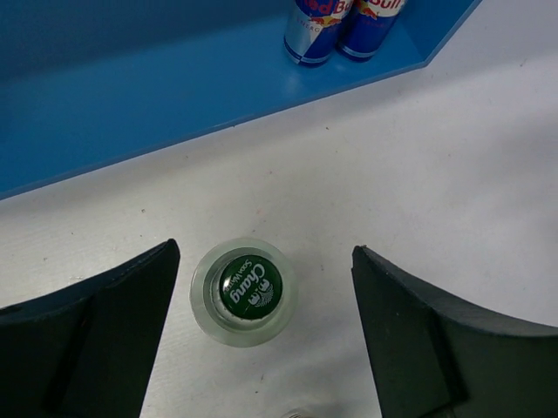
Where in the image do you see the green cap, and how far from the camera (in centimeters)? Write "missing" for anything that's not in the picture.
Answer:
(246, 290), 14 cm
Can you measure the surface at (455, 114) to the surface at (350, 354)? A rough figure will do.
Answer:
approximately 29 cm
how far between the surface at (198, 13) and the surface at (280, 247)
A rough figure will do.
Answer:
approximately 26 cm
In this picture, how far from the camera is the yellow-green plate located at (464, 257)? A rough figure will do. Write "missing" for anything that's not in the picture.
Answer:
missing
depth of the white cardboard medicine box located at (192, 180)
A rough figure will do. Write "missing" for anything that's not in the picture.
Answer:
missing
